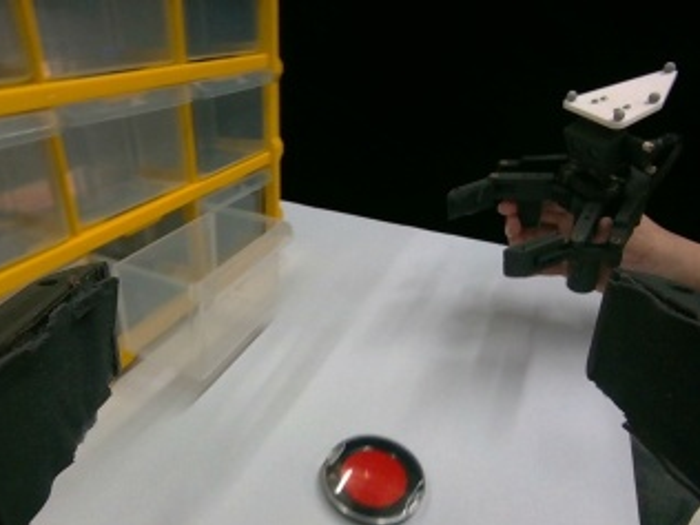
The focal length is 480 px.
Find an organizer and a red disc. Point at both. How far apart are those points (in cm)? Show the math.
Organizer: at (58, 127), depth ≈ 28.1 cm
Red disc: at (375, 477), depth ≈ 29.1 cm
Difference across the image ≈ 28.1 cm
Depth difference = 29.1 - 28.1 = 1.0 cm
Straight-line distance = √(difference across the image² + depth difference²) = √(28.1² + 1.0²) = 28.1 cm
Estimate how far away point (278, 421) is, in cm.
33.7
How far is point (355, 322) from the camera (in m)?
0.45
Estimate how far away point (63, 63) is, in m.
0.29
